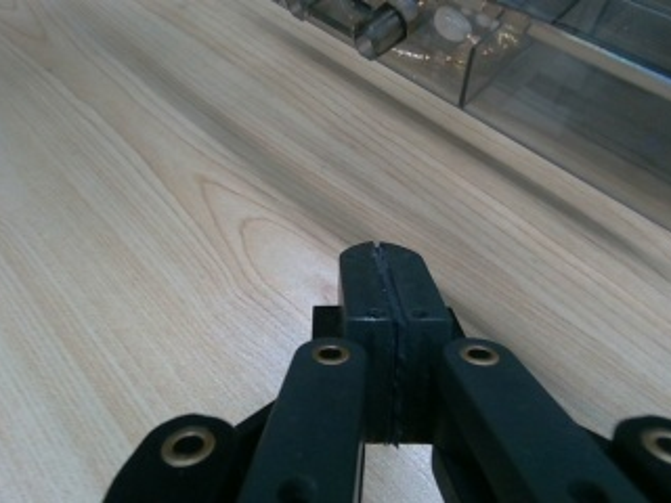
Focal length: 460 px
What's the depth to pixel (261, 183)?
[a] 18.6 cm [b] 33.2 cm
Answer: a
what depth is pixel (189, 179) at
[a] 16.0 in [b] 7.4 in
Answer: b
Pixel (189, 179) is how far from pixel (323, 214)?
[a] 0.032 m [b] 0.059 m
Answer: b
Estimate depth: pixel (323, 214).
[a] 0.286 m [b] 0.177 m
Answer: b
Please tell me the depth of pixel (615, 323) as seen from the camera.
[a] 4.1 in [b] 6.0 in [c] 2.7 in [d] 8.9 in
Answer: b
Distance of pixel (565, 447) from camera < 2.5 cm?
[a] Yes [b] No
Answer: b
